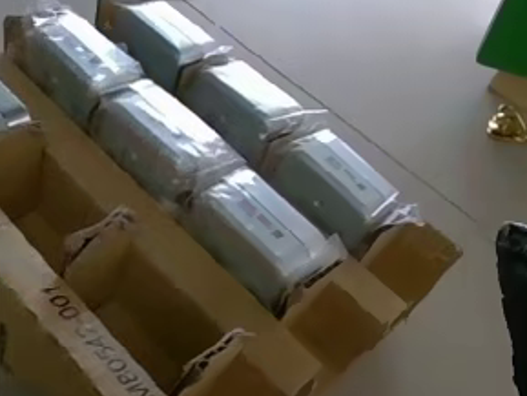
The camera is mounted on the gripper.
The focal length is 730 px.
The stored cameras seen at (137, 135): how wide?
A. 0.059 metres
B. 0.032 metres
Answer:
B
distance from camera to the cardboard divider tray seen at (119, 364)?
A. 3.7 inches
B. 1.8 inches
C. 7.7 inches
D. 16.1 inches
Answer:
C
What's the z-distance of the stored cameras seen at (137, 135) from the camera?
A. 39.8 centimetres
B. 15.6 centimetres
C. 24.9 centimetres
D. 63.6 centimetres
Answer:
C
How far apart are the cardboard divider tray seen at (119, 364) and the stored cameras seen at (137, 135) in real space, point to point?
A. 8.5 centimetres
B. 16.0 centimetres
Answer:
A
